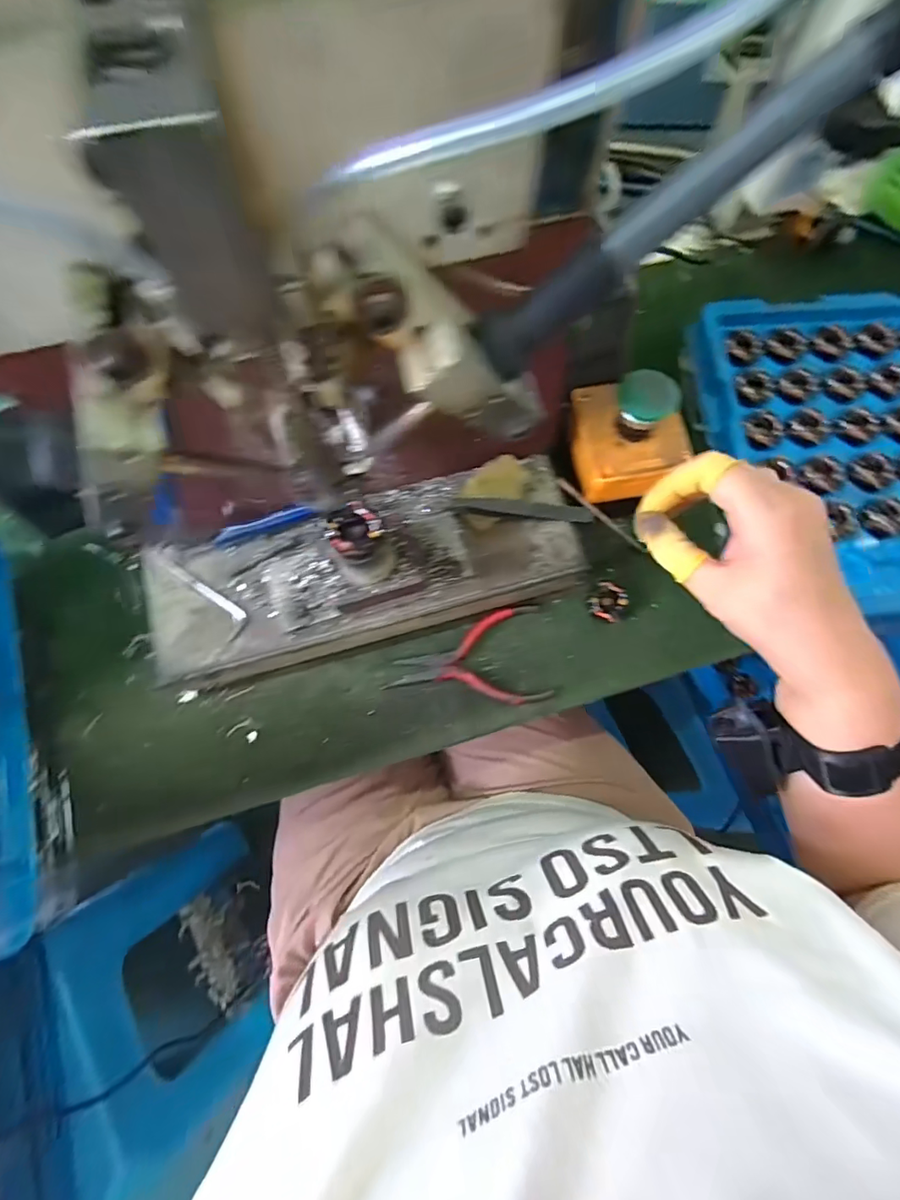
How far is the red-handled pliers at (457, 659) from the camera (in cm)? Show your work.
Edge pixels: (387, 686), (539, 607)
Actual span parallel to the image plane ≈ 12.8 cm
Apparent span = √((539 − 387)² + (686 − 607)²) = 171 px
Focal length ≈ 500 px
Distance = focal length × actual span / apparent span = 500 × 12.8 / 171 = 37.4 cm
